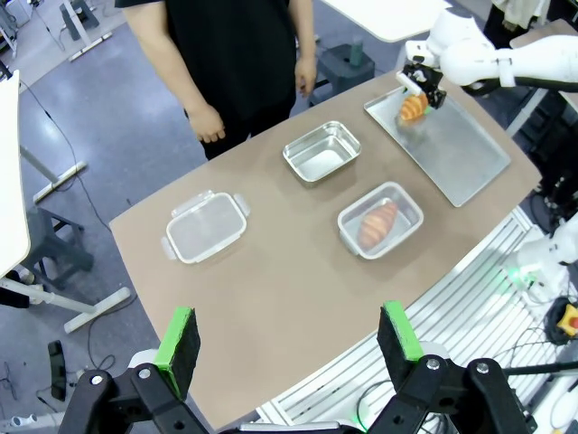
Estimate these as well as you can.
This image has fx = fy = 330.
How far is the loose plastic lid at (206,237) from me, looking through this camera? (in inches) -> 30.7 in.
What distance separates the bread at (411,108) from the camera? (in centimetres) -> 88.7 cm from the camera.
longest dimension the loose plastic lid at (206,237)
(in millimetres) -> I'd put the loose plastic lid at (206,237) at 226 mm.
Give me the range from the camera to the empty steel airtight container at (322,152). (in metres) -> Close to 0.877 m.
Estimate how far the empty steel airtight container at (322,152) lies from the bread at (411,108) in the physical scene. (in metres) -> About 0.307 m apart.
